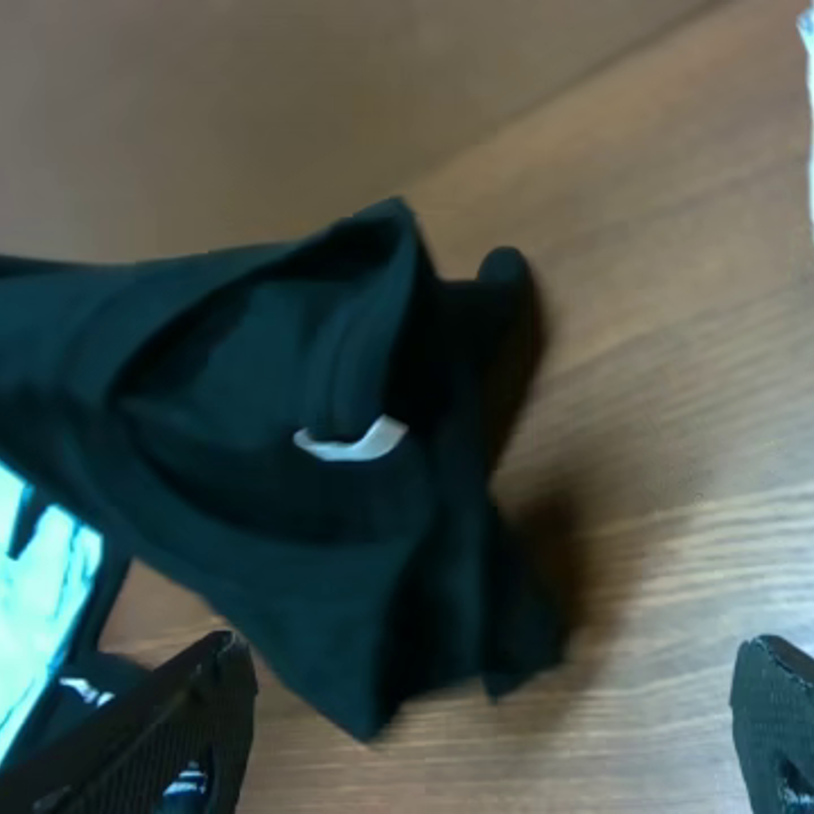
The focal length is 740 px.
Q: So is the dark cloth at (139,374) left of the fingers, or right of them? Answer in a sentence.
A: I'd say left.
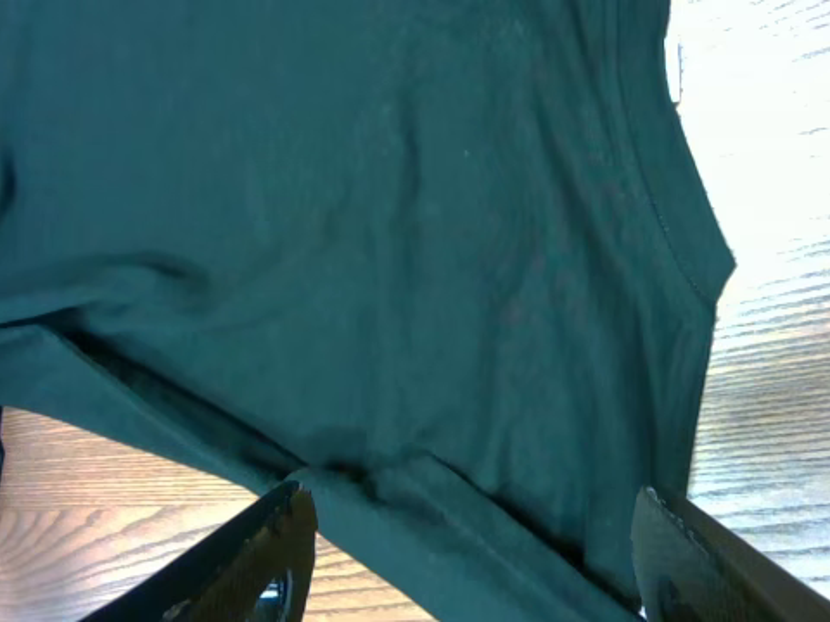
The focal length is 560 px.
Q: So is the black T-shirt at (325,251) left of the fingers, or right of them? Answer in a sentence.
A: I'd say left.
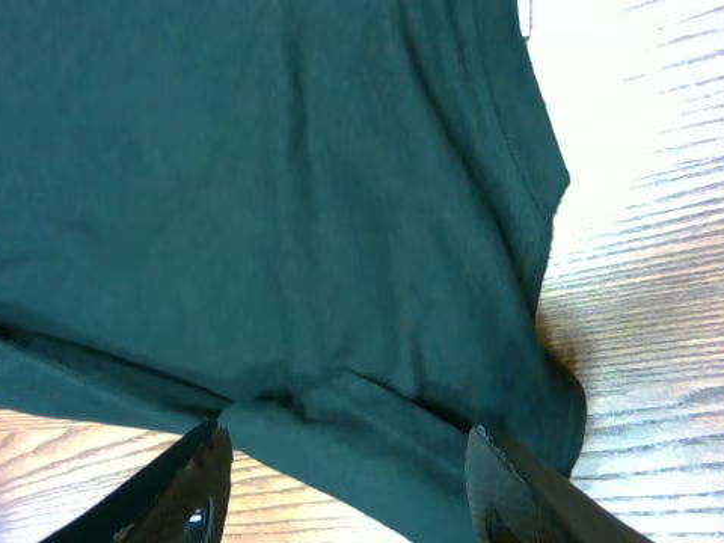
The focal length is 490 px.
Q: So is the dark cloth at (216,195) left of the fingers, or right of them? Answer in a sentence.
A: I'd say left.
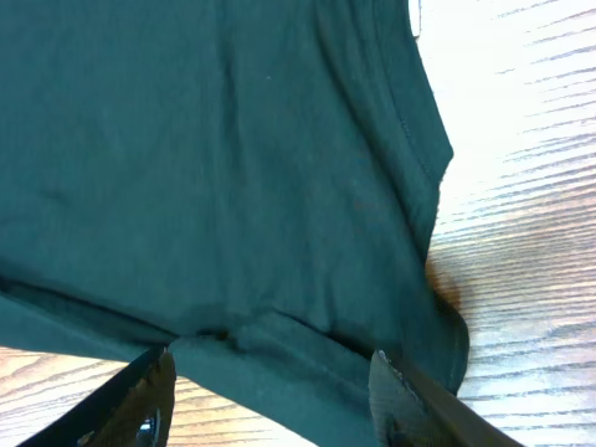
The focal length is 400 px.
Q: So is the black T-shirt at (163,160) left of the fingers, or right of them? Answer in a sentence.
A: I'd say left.
